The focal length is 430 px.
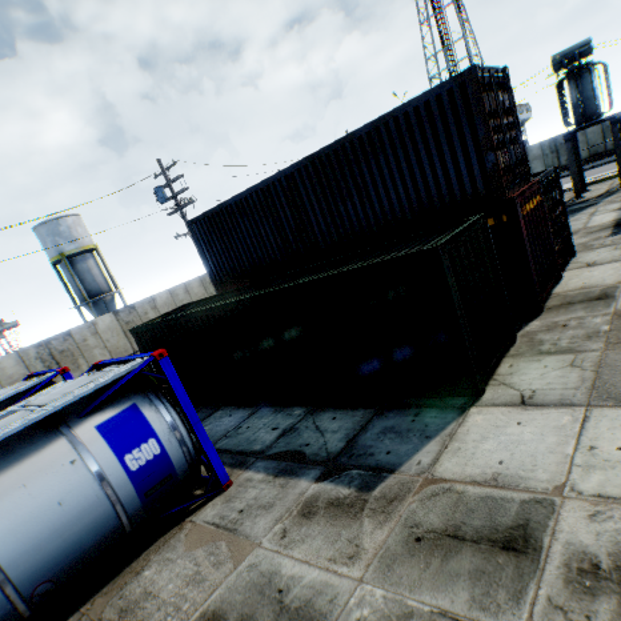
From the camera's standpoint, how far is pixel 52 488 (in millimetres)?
6217

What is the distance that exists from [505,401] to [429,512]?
2.90 meters

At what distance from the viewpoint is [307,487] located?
723cm

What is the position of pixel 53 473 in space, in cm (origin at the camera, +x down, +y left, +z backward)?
(245, 381, -629)

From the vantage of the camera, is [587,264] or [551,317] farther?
[587,264]

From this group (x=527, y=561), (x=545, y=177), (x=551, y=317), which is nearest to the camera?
(x=527, y=561)

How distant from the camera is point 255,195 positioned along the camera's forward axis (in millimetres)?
15318

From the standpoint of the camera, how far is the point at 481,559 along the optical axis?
4561 mm

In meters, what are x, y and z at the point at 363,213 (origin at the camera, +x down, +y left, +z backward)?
(-2.82, -1.59, -12.97)

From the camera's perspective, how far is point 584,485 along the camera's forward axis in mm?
5005

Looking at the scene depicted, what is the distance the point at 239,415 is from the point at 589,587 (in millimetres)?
9325

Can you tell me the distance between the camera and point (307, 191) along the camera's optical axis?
13.9 meters

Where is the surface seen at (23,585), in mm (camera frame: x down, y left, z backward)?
(3848, 3998, -5761)

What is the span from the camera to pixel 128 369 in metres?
7.46

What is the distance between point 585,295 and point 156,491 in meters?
10.9

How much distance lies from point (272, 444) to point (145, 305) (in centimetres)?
1856

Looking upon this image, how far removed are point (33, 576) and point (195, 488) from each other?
10.6 feet

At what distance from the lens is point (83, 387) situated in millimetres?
7379

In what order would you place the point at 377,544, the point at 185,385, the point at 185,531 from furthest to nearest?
the point at 185,385, the point at 185,531, the point at 377,544

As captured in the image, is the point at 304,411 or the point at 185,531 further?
the point at 304,411

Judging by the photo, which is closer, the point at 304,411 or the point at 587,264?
the point at 304,411

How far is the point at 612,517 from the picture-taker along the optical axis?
175 inches

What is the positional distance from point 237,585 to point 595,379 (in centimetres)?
662
